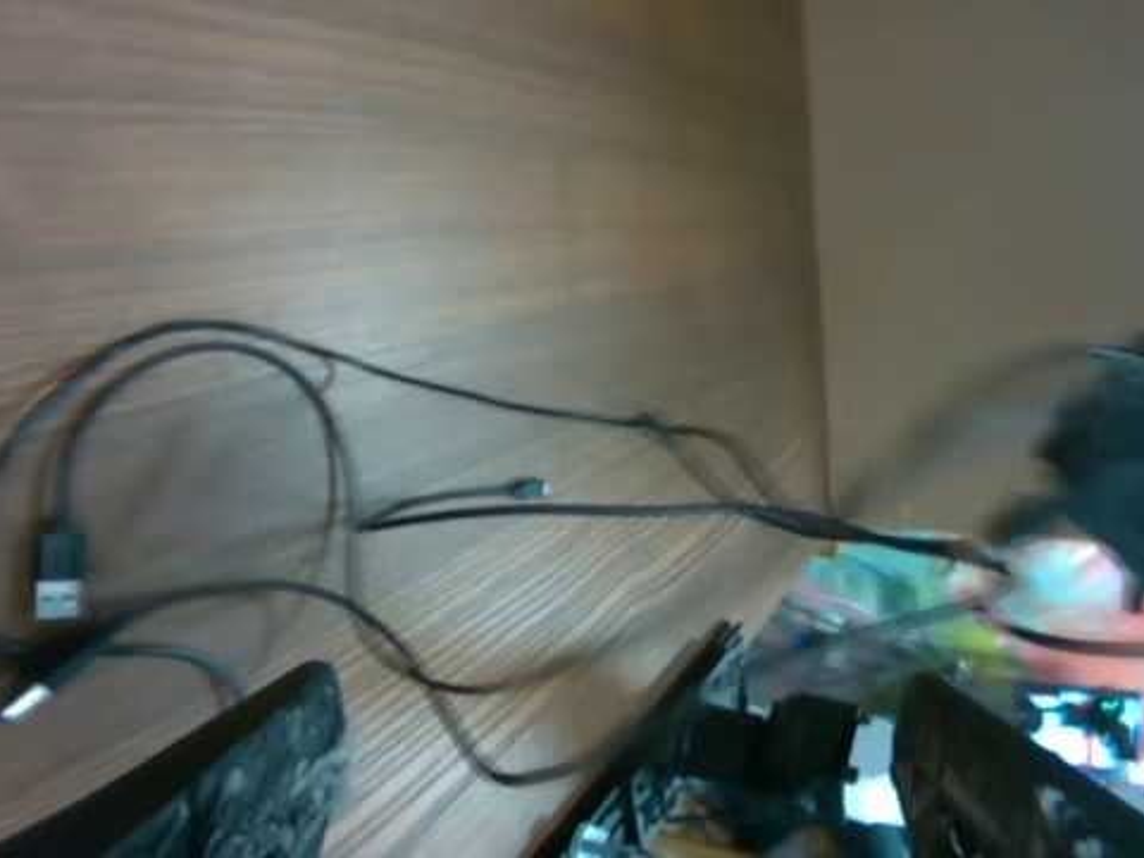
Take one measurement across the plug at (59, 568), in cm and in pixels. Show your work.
Physical size ≈ 3.2 cm
Edges: (59, 530), (59, 620)
Size in pixels = 620 − 530 = 90 px
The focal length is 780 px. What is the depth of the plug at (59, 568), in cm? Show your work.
Distance = focal length × physical size ÷ size in pixels = 780 × 3.2 ÷ 90 = 27.7 cm
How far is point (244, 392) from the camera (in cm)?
32.6
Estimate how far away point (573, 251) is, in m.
0.532
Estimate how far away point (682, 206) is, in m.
0.669
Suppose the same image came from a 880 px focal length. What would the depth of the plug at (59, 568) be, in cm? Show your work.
Distance = focal length × physical size ÷ size in pixels = 880 × 3.2 ÷ 90 = 31.3 cm
